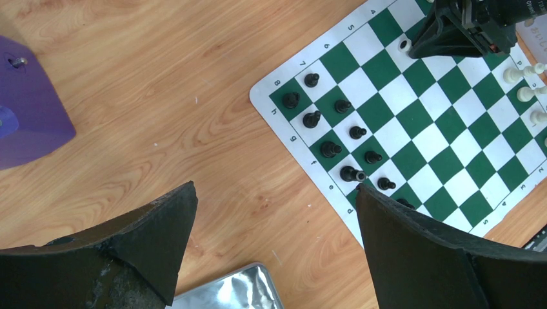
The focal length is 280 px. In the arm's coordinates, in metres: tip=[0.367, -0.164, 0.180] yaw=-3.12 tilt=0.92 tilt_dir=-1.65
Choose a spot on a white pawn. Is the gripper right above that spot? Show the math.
White pawn: pixel (513, 74)
Going straight down, the gripper lands at: (256, 176)
Offset right in the image ≈ 0.331 m
Offset up in the image ≈ 0.134 m
Image right, in the arm's axes = (cos(yaw), sin(yaw)) = (cos(-3.12), sin(-3.12)) = (-1.000, -0.022)
Image up, in the arm's axes = (-sin(yaw), cos(yaw)) = (0.022, -1.000)
Move = offset right × image right + offset up × image up = 0.331 × (-1.000, -0.022) + 0.134 × (0.022, -1.000) = (-0.328, -0.141) m
Target = tip + move = (0.367, -0.164) + (-0.328, -0.141) = (0.039, -0.305) m
Length of the move = √((-0.328)² + (-0.141)²) = 0.357 m
Lined up (within 0.02 m)? 0.357 ≥ 0.02, so no
